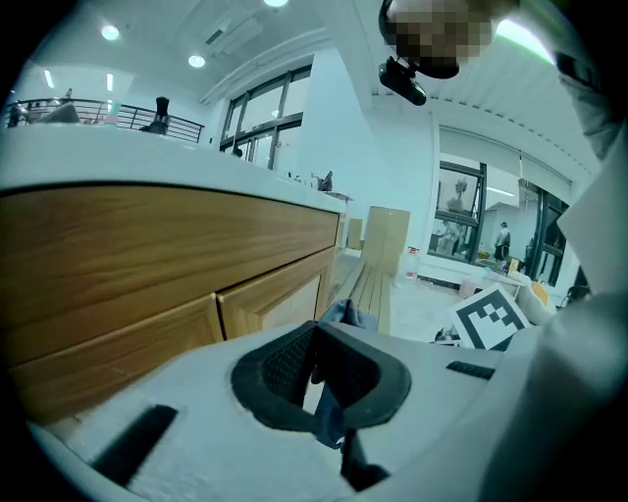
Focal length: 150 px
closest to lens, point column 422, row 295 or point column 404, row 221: Point column 422, row 295.
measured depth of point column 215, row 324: 0.1 m.
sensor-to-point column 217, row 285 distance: 0.1 m.
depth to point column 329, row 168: 2.3 m.
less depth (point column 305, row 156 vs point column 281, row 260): Point column 281, row 260.
